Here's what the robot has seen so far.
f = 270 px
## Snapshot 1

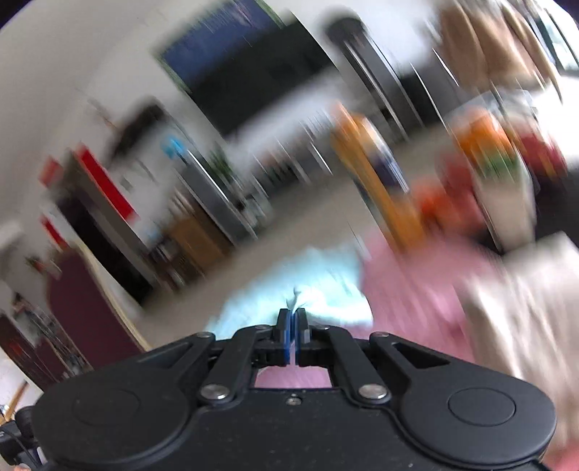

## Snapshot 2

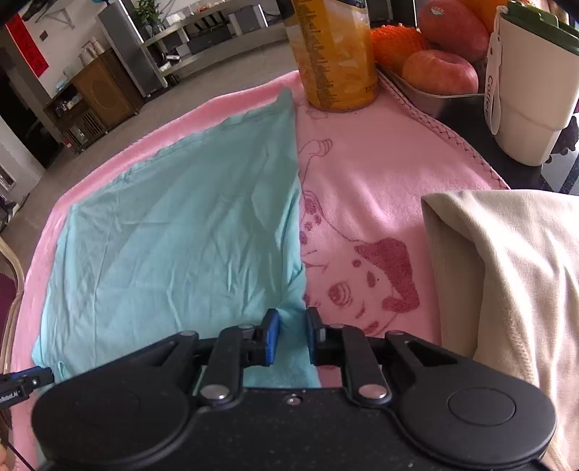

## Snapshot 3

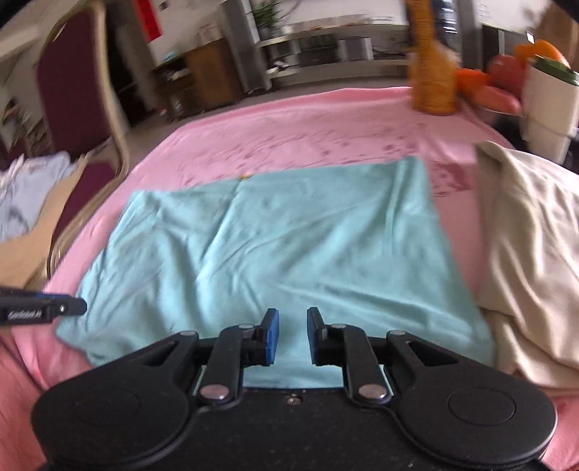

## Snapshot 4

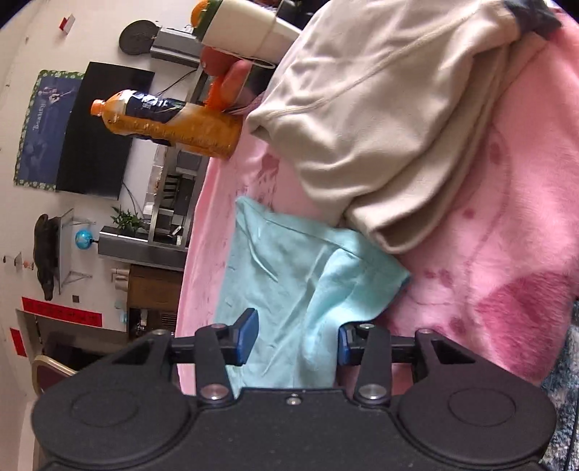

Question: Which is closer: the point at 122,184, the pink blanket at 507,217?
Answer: pink blanket at 507,217

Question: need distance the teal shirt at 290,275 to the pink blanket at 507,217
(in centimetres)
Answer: 15.6

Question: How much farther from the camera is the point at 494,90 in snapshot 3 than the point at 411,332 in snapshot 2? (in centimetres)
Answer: 13.5

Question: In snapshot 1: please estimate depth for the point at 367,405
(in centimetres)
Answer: 5.2

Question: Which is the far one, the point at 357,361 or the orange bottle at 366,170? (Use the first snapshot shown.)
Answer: orange bottle at 366,170

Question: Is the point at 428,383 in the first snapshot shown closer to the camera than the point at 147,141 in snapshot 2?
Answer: yes

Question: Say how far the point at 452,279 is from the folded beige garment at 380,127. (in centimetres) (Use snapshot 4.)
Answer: 8.2

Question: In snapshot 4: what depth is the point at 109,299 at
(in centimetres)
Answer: 233.2

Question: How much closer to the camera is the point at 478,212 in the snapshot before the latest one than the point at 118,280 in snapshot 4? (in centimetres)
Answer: 189.1

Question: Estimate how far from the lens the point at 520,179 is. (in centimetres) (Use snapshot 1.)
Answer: 27.7

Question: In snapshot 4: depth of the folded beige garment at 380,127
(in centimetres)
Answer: 12.4

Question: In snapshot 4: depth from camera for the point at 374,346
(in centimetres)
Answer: 7.9

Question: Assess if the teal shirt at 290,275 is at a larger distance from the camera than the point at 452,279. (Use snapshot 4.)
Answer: yes

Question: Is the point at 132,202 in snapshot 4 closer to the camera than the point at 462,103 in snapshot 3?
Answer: no

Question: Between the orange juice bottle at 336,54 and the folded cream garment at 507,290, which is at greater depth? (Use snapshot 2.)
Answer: orange juice bottle

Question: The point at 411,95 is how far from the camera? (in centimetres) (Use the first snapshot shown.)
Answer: 187.2

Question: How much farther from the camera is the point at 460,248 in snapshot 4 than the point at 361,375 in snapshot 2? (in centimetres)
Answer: 3.7

